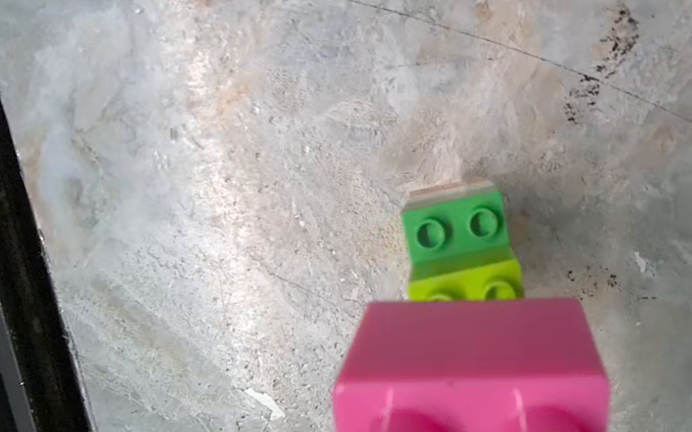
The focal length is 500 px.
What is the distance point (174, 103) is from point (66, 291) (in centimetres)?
10.0

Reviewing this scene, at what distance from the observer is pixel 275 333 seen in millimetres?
270

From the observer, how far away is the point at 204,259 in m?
0.27

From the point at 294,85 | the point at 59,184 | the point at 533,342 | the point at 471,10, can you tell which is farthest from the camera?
the point at 59,184

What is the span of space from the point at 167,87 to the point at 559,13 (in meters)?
0.18

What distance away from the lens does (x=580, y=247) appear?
0.774ft

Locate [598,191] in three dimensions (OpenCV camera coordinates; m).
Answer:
(0.126, -0.012, 0.230)

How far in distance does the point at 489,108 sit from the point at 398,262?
84 millimetres

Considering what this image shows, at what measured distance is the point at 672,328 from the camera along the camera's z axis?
233 mm

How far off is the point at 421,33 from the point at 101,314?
0.20m

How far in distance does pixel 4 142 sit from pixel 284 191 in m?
0.13

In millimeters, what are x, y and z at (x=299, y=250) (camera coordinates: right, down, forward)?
(-19, 16, 261)

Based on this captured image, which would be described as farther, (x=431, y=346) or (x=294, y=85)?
(x=294, y=85)

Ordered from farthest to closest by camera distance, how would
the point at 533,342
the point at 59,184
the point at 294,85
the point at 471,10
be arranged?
the point at 59,184
the point at 294,85
the point at 471,10
the point at 533,342

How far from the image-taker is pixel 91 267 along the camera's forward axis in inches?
11.03

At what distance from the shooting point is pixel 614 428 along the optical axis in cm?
24.7

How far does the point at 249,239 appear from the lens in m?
0.27

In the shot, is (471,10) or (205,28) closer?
(471,10)

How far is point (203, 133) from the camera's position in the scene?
0.26 meters

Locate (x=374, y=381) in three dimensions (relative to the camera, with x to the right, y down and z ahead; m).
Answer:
(0.004, 0.017, 0.058)

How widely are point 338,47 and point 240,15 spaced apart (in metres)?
0.04

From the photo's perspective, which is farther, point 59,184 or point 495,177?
point 59,184

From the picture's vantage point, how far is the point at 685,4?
0.690 feet
